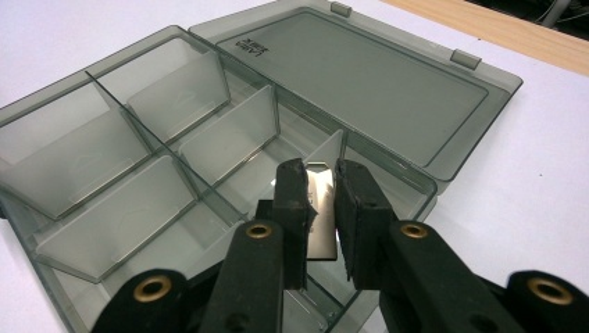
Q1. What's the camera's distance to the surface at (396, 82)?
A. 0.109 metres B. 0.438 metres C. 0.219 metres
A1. C

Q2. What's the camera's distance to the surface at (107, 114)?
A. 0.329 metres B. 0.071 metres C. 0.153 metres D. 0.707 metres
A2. C

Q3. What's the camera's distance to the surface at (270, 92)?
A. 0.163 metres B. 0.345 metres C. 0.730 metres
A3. A

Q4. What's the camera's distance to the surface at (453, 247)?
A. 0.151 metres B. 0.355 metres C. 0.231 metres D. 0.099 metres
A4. A

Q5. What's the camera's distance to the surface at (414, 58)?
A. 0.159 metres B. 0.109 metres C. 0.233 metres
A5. C

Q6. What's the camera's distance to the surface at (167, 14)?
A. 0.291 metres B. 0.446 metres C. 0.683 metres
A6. A

